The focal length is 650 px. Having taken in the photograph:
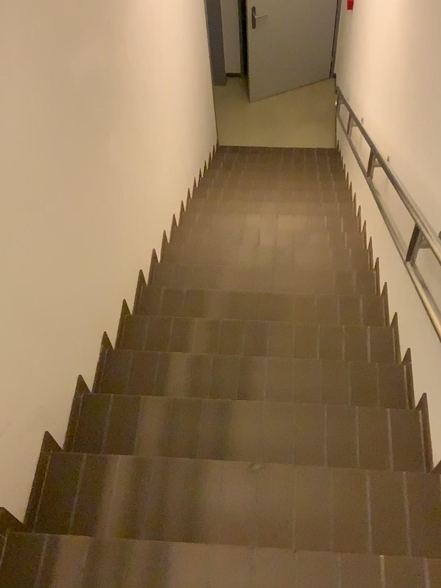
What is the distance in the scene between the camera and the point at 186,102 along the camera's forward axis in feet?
15.0

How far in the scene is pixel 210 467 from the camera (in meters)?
1.90

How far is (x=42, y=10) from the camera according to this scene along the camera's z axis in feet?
6.16

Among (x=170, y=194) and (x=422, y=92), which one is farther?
(x=170, y=194)

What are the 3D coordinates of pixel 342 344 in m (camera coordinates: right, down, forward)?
(0.52, 0.21, 2.74)

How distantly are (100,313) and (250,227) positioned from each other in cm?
182

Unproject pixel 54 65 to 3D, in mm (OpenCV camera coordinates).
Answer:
(-491, -678, 1979)

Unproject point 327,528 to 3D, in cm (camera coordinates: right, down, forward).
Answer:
(30, 66, 178)

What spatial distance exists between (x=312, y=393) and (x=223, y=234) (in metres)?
1.87

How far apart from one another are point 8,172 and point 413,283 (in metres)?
1.40

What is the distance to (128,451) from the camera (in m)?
2.08

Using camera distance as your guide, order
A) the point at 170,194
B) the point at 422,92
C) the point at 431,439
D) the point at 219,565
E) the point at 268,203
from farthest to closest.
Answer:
1. the point at 268,203
2. the point at 170,194
3. the point at 422,92
4. the point at 431,439
5. the point at 219,565

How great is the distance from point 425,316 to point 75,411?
1.21 metres

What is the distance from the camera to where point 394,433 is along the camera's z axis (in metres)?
2.13

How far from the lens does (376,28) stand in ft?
11.9

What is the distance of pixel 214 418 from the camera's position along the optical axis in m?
2.21

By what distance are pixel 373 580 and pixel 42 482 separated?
957mm

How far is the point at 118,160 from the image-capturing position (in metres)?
2.77

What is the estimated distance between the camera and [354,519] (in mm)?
1790

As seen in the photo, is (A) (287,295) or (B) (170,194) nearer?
(A) (287,295)

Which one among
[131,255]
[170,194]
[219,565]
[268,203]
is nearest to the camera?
[219,565]

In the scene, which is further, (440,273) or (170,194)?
(170,194)

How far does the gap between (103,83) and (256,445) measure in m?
1.47
